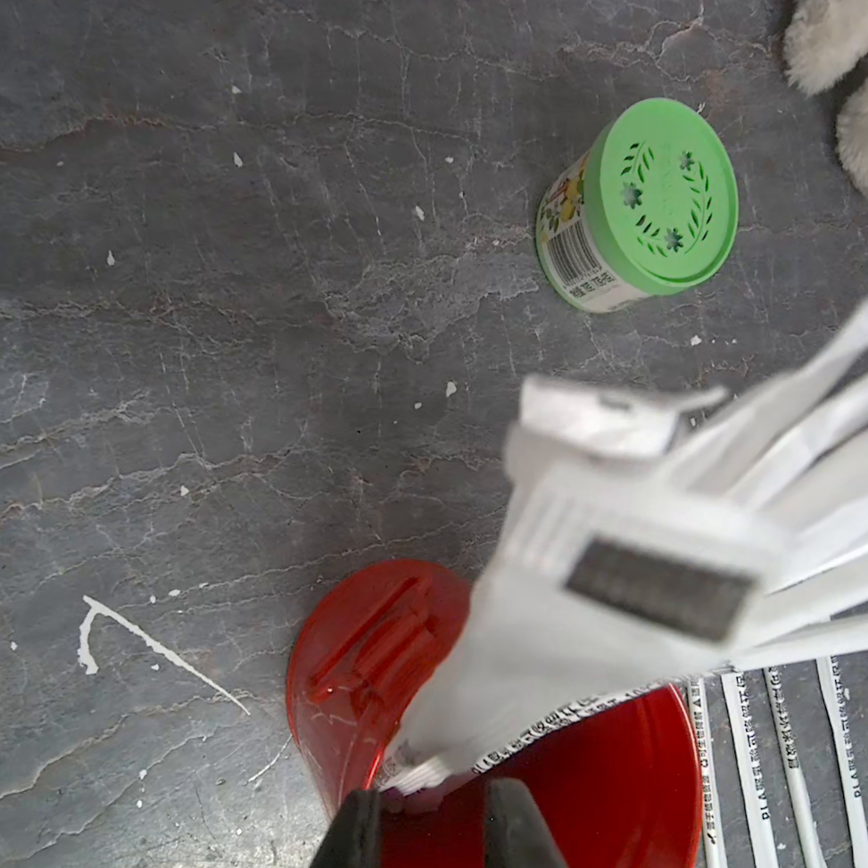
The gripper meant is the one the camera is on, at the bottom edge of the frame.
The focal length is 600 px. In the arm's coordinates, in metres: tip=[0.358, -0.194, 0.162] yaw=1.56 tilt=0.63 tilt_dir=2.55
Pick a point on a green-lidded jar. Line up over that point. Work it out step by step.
Green-lidded jar: at (641, 208)
Spot straight below the gripper: (372, 748)
Gap right in the image ≈ 0.120 m
Gap up in the image ≈ 0.156 m
Image right, in the arm's axes = (cos(yaw), sin(yaw)) = (cos(1.56), sin(1.56)) = (0.011, 1.000)
Image up, in the arm's axes = (-sin(yaw), cos(yaw)) = (-1.000, 0.011)
Move = gap right × image right + gap up × image up = 0.120 × (0.011, 1.000) + 0.156 × (-1.000, 0.011) = (-0.155, 0.122) m
Target = tip + move = (0.358, -0.194) + (-0.155, 0.122) = (0.203, -0.072) m
Distance to move = √((-0.155)² + 0.122²) = 0.197 m
Already lined up (within 0.02 m)? 0.197 ≥ 0.02, so no
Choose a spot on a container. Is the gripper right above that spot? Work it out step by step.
Container: at (611, 772)
Spot straight below the gripper: (372, 748)
Gap right in the image ≈ 0.081 m
Gap up in the image ≈ -0.026 m
Image right, in the arm's axes = (cos(yaw), sin(yaw)) = (cos(1.56), sin(1.56)) = (0.011, 1.000)
Image up, in the arm's axes = (-sin(yaw), cos(yaw)) = (-1.000, 0.011)
Move = gap right × image right + gap up × image up = 0.081 × (0.011, 1.000) + (-0.026) × (-1.000, 0.011) = (0.027, 0.081) m
Target = tip + move = (0.358, -0.194) + (0.027, 0.081) = (0.385, -0.113) m
Distance to move = √(0.027² + 0.081²) = 0.085 m
Lined up (within 0.02 m)? 0.085 ≥ 0.02, so no
